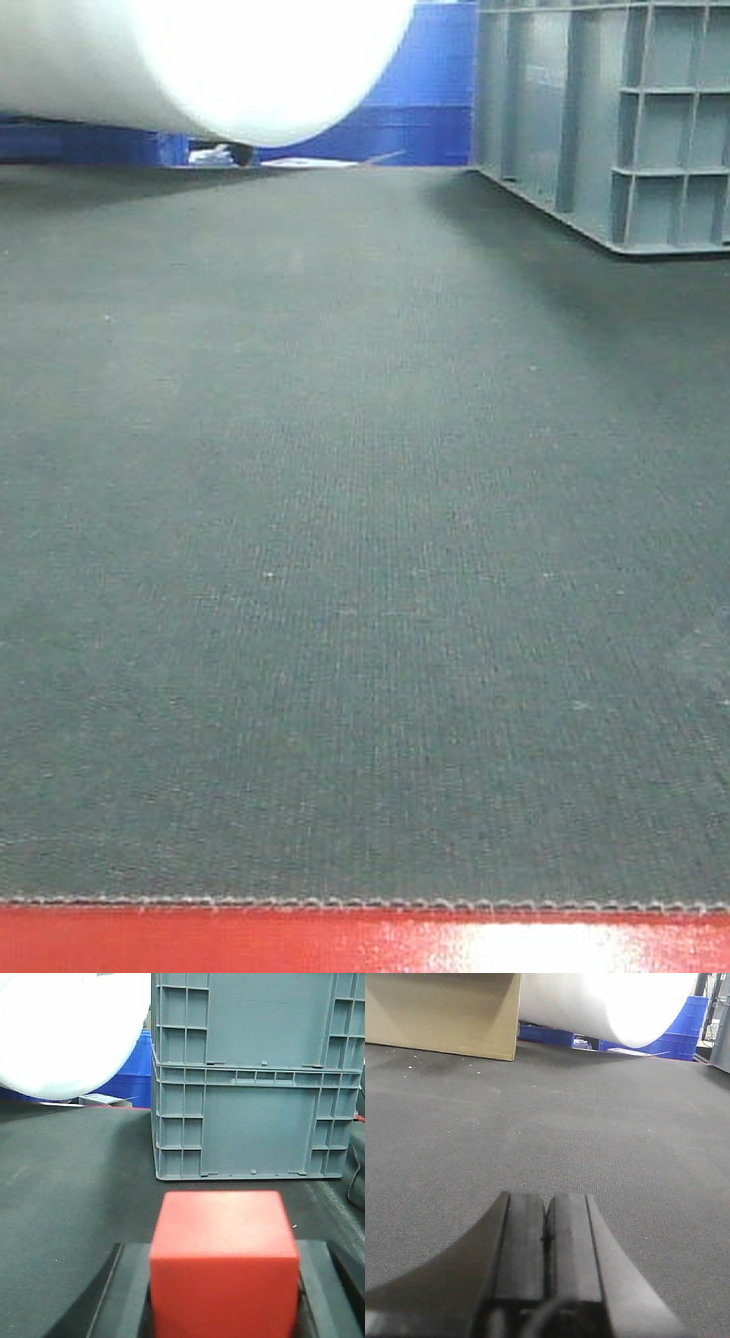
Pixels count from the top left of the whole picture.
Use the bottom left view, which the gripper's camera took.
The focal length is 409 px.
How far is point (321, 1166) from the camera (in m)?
0.889
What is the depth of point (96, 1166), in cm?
90.2
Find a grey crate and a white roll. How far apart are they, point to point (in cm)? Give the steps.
Grey crate: pixel (243, 1080), depth ≈ 80.0 cm
White roll: pixel (37, 1029), depth ≈ 114.4 cm
Gap across the image ≈ 58.7 cm
Depth gap = 114.4 - 80.0 = 34.4 cm
Distance = sqrt(gap across the image^2 + depth gap^2) = sqrt(58.7^2 + 34.4^2) = 68.0 cm
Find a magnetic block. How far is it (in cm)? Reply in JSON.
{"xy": [223, 1255], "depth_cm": 8.3}
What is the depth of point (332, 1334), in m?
0.096
